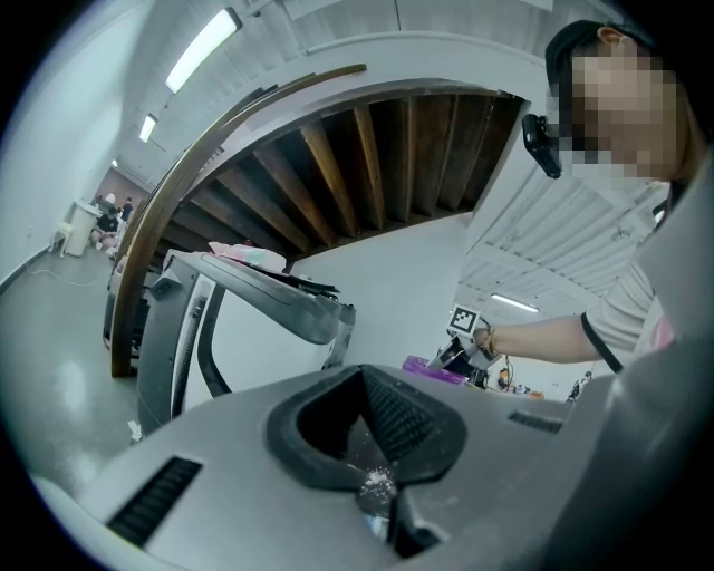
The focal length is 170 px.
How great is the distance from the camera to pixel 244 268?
0.455 metres

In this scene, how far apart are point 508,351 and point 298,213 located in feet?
4.670

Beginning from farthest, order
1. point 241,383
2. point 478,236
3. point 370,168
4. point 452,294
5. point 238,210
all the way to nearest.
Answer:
point 478,236 → point 452,294 → point 238,210 → point 370,168 → point 241,383

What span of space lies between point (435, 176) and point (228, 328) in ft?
5.023

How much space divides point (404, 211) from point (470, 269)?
7.460ft

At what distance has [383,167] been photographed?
1080 millimetres

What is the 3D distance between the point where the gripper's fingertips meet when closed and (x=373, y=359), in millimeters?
1485

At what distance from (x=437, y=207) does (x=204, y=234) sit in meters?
2.205

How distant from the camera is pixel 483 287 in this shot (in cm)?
324.5

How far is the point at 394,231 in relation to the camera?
5.524 ft

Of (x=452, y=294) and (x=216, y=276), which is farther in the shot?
(x=452, y=294)

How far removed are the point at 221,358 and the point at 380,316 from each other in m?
1.322

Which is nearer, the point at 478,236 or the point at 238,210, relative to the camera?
the point at 238,210

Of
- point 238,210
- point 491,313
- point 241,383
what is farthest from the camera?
point 491,313

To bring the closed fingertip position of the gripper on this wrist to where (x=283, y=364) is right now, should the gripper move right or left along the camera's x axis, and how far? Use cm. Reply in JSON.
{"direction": "left", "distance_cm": 18.6}

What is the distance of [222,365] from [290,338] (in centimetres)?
19.1

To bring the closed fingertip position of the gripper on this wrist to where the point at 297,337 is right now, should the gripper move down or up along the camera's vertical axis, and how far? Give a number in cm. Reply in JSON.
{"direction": "down", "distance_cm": 7.7}

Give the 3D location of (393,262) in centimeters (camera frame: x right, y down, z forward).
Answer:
(35.3, -20.5, 161.6)

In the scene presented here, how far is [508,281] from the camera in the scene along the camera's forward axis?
2595mm

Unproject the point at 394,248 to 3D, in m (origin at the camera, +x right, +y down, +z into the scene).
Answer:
(0.374, -0.357, 1.646)

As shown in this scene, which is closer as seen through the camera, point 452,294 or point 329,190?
point 329,190

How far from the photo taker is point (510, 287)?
8.928ft

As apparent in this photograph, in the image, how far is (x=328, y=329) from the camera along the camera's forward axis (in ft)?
1.666

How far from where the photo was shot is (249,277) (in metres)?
0.411

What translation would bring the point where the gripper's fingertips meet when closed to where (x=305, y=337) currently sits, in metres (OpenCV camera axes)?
(-0.137, 0.081, 0.288)

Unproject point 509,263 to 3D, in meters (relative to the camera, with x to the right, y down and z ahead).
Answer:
(2.312, -0.302, 2.037)

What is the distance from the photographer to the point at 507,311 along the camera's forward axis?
3454 millimetres
